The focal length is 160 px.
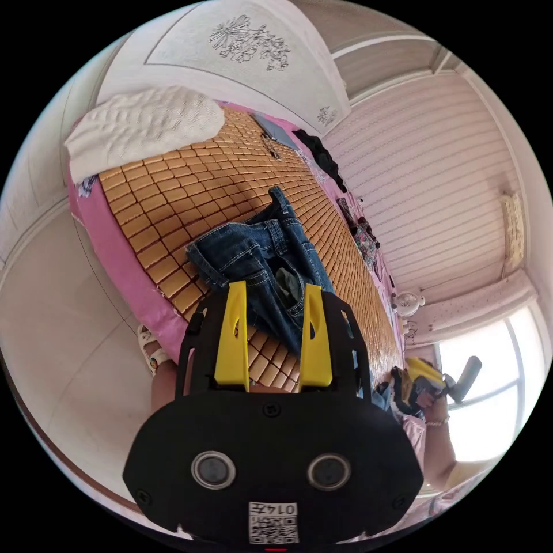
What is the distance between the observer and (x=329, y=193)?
880 millimetres

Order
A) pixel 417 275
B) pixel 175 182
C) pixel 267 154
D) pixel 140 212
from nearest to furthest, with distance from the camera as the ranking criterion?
pixel 140 212, pixel 175 182, pixel 267 154, pixel 417 275

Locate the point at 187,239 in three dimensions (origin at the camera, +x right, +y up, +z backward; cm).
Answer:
(-13.9, 6.4, -22.0)

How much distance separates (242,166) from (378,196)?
6.191 feet

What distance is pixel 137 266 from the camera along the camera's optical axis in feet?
0.53

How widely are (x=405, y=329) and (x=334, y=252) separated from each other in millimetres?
1527

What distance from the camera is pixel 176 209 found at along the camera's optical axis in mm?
215

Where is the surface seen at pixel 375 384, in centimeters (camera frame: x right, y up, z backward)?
(44.5, -47.0, -57.5)

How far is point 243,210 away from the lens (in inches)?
12.55

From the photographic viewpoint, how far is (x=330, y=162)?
3.657ft

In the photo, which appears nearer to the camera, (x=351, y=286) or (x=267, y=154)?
(x=267, y=154)

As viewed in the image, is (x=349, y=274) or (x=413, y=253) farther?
(x=413, y=253)

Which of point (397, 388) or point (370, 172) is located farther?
point (370, 172)

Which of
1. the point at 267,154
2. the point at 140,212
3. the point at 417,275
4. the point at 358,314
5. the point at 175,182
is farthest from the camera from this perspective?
the point at 417,275

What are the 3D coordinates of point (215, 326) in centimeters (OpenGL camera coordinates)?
(-3.4, -2.4, -8.1)

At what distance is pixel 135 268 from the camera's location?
0.16m

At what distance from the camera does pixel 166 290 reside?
182mm

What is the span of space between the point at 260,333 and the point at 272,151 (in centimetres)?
65.2

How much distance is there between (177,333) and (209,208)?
214mm

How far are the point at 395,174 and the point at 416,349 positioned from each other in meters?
2.21

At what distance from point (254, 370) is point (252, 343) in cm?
4.4

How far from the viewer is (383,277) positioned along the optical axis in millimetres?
1307

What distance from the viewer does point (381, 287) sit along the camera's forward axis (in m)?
1.10
